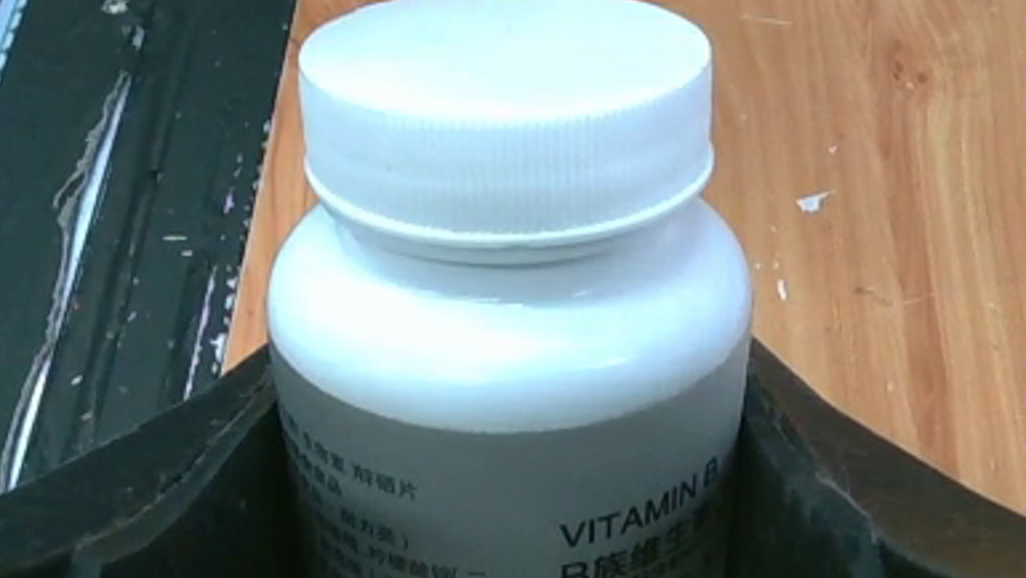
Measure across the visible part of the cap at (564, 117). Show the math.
True size ~ 3.6 cm
Edge pixels: (302, 117), (710, 117)
Size in pixels = 710 - 302 = 408 px
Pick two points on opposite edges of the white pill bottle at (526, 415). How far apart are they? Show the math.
True size ~ 4.4 cm
Edge pixels: (283, 415), (739, 415)
Size in pixels = 739 - 283 = 456 px
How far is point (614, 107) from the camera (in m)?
0.083
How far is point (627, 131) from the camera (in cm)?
8.4
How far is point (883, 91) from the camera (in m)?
0.454
